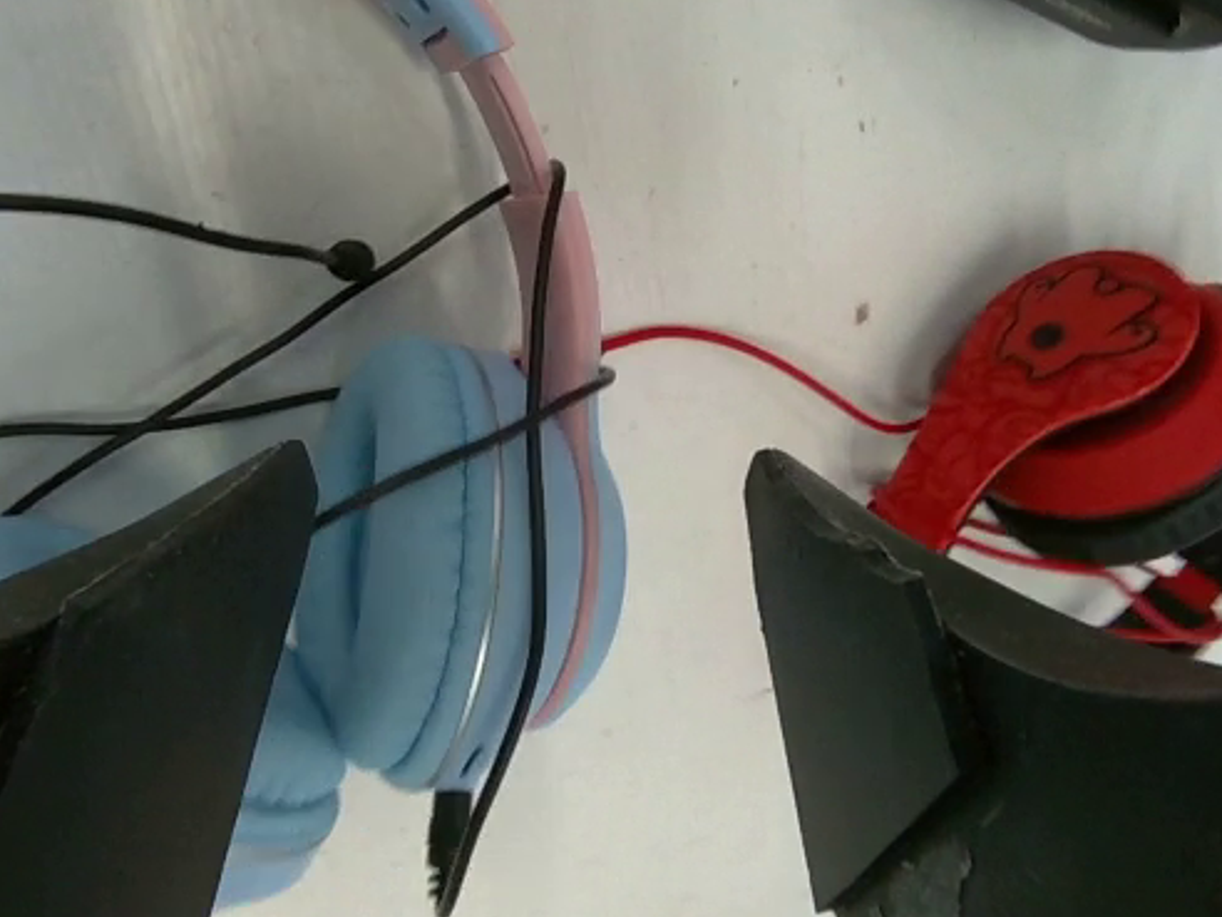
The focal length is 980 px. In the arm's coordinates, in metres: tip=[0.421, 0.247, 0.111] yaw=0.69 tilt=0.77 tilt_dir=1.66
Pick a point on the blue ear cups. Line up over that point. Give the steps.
Blue ear cups: pixel (497, 575)
Going straight down, the gripper lands at: (447, 411)
Offset right in the image ≈ 0.002 m
Offset up in the image ≈ -0.026 m
Image right, in the arm's axes = (cos(yaw), sin(yaw)) = (cos(0.69), sin(0.69)) = (0.771, 0.637)
Image up, in the arm's axes = (-sin(yaw), cos(yaw)) = (-0.637, 0.771)
Move = offset right × image right + offset up × image up = 0.002 × (0.771, 0.637) + (-0.026) × (-0.637, 0.771) = (0.018, -0.019) m
Goal = tip + move = (0.421, 0.247) + (0.018, -0.019) = (0.439, 0.228) m
Distance to move = √(0.018² + (-0.019)²) = 0.026 m
Lined up already (within 0.02 m)? 0.026 ≥ 0.02, so no
